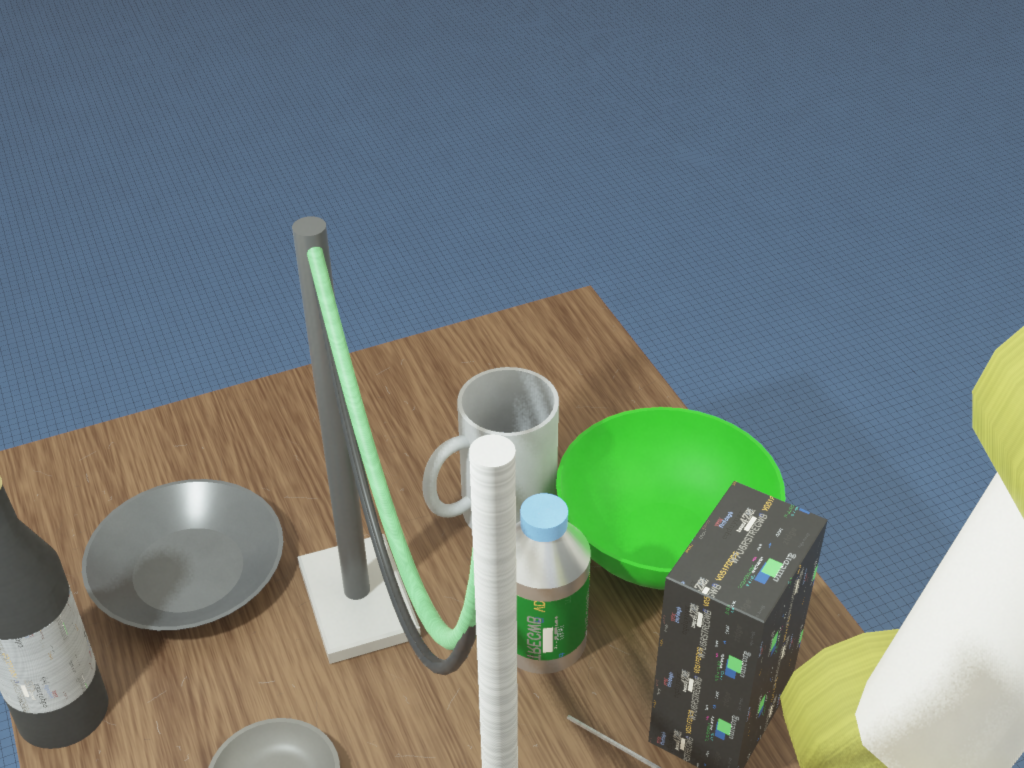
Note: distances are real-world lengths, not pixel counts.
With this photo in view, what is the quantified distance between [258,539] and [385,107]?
1.842 m

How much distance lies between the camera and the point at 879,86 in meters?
2.752

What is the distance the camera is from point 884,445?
1.976 meters

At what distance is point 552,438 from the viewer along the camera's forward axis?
95.6cm

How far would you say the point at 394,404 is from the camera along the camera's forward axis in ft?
3.666

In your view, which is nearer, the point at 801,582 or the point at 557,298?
the point at 801,582

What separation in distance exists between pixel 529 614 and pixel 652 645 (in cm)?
10.8

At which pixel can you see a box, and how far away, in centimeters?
(733, 627), 75.7 centimeters

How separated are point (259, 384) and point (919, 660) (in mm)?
672

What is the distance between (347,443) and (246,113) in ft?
6.698

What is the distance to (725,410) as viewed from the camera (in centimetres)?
203.4

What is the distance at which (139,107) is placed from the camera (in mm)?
2712

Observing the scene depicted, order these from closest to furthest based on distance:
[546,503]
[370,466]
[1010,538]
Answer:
1. [1010,538]
2. [370,466]
3. [546,503]

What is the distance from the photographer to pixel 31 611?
790 millimetres

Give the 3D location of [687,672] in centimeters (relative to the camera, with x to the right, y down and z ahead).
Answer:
(10.5, 17.3, 80.6)

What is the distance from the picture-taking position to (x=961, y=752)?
615 millimetres

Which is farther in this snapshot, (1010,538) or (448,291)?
(448,291)

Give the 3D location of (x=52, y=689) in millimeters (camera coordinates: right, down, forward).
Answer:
(-286, 190, 837)

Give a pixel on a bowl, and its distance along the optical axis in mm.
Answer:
[655,485], 1036 mm
